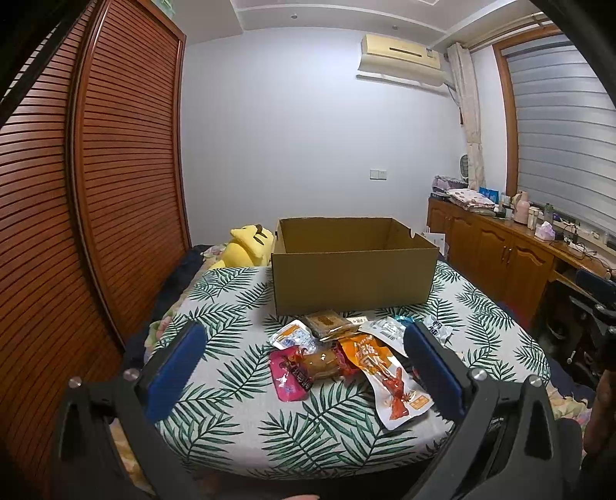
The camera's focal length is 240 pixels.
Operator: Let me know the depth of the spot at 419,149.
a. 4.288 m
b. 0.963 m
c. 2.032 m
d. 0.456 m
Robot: c.
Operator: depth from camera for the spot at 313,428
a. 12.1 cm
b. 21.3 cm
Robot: b.
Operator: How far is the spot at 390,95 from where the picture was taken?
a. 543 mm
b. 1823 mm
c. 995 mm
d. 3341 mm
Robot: b.
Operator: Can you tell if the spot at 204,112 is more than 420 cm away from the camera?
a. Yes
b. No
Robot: b.
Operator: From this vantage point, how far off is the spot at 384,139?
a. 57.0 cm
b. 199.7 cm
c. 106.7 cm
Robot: b.
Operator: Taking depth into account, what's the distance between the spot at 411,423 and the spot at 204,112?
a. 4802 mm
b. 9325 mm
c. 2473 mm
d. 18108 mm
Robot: c.
